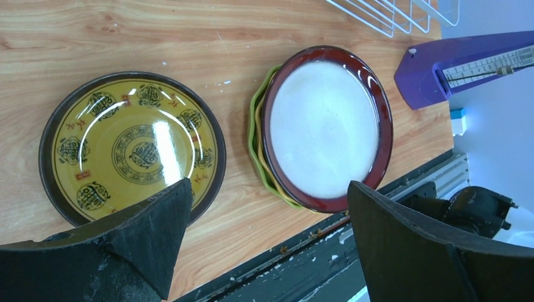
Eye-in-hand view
What is the projected distance from the fingertips to the black yellow-patterned plate at [132, 138] along the approach direction?
Answer:
About 0.083 metres.
How far ahead of the fingertips, along the approach axis, is the maroon-rimmed pale plate at [317, 53]?
Answer:
About 0.216 metres.
Estimate the left/right move needed to align the gripper with the maroon-rimmed pale plate at [317, 53].
Answer:
Right: 0.055 metres.
What lateral correction lines the TCP up with the black yellow-patterned plate at [132, 138]?
Answer:
Left: 0.125 metres.
